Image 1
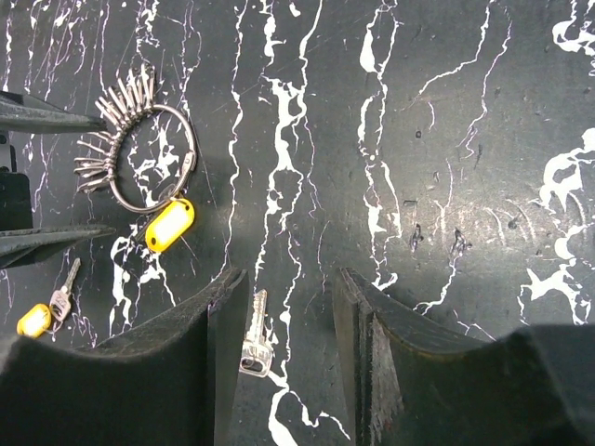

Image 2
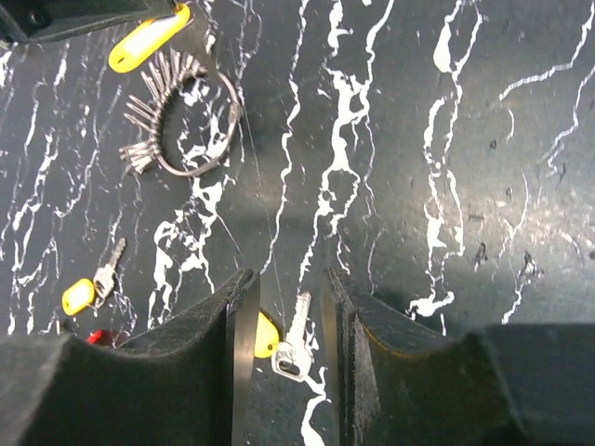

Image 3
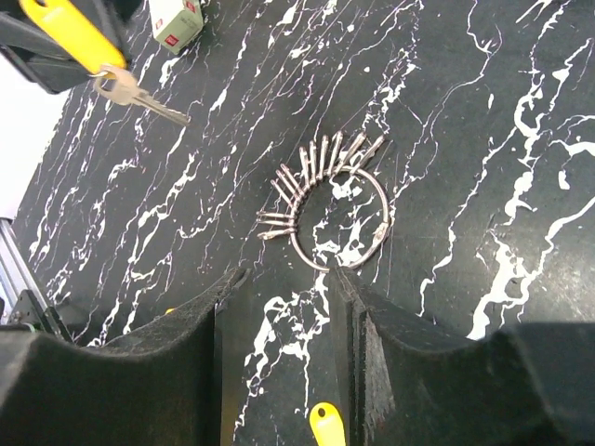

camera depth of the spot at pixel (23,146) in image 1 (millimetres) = 344
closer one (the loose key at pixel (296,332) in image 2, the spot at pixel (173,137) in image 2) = loose key at pixel (296,332) in image 2
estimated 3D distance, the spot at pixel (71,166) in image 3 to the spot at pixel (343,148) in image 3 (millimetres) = 469
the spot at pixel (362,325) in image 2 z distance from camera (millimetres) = 85
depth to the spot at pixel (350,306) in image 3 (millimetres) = 117
